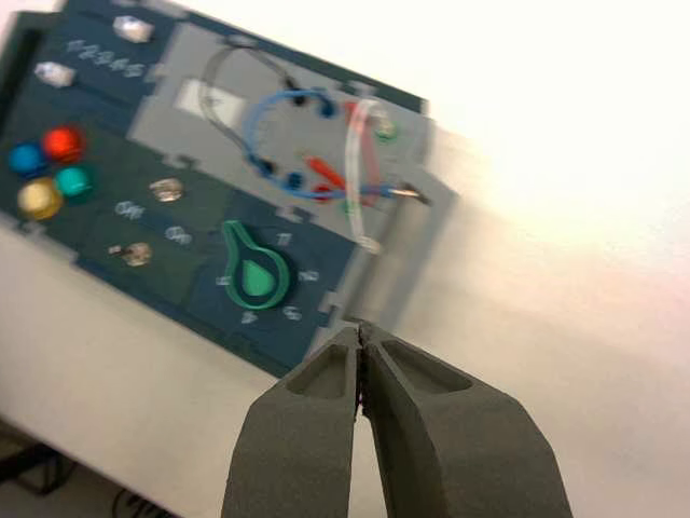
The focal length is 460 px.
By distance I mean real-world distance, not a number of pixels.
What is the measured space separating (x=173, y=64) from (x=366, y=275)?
224mm

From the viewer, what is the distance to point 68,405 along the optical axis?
45.2 centimetres

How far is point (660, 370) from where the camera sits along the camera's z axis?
13.61 inches

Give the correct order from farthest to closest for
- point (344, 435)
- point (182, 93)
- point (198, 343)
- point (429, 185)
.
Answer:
point (198, 343) → point (182, 93) → point (429, 185) → point (344, 435)

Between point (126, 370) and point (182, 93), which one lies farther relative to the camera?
point (126, 370)

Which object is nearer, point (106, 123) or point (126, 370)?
point (106, 123)

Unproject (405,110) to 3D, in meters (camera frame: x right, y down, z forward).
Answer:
(0.042, -0.104, 0.321)

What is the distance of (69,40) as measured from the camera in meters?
0.367

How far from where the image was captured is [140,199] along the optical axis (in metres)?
0.351

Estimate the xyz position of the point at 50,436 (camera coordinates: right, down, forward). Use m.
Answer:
(-0.299, 0.180, 0.455)

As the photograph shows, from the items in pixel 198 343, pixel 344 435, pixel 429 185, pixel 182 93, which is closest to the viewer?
pixel 344 435

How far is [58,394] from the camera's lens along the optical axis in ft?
1.489

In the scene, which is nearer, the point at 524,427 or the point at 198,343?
the point at 524,427

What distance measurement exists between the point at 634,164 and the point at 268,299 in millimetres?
292

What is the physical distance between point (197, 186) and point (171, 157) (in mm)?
32

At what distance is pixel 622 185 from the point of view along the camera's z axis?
35.3cm

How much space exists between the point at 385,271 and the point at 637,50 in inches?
10.02

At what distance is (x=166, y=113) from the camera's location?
352 mm

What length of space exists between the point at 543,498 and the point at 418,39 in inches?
14.87

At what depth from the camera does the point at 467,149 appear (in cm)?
36.9

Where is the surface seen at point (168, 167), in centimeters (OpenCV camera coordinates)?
(-13.6, -7.0, 34.9)

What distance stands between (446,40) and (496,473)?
373 mm

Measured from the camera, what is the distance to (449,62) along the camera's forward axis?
1.220 feet
